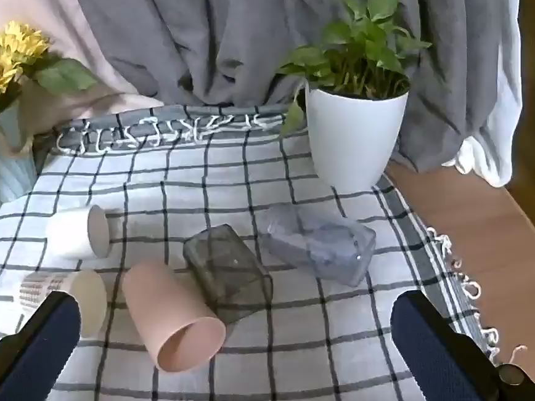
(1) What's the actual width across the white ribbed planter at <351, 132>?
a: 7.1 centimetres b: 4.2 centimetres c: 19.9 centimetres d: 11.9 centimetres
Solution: d
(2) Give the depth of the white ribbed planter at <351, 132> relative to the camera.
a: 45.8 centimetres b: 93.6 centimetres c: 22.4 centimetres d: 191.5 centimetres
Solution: a
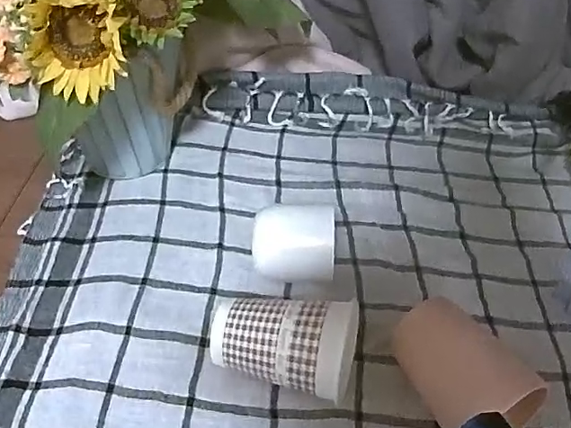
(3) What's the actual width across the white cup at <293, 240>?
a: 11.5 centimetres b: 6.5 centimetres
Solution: b
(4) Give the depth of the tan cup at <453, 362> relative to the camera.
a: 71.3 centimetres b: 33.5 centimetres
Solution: b
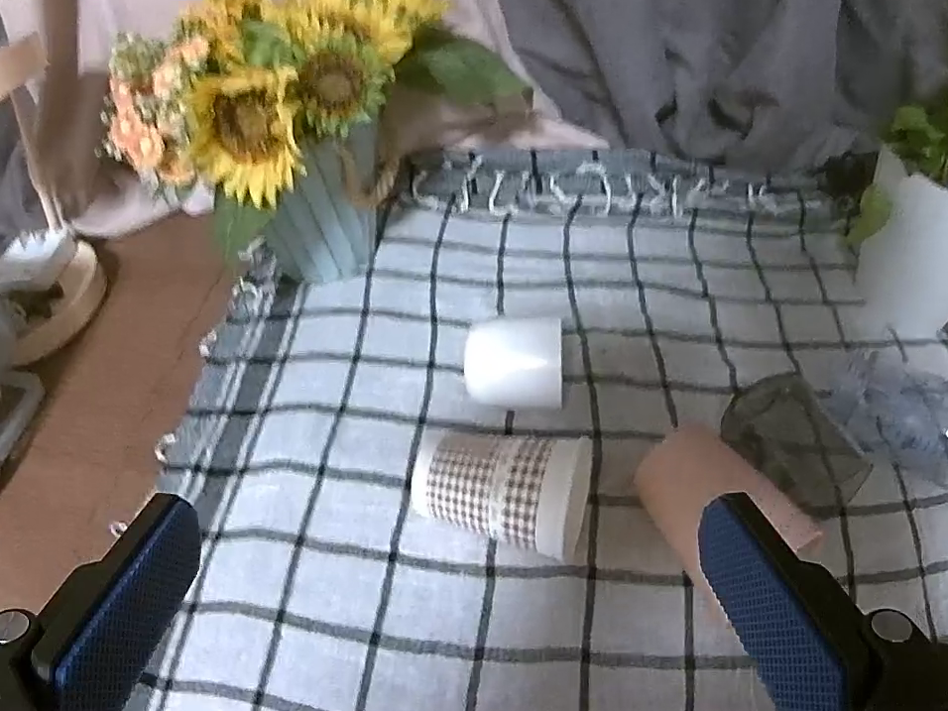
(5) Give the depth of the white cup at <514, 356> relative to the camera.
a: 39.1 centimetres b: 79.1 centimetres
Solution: a
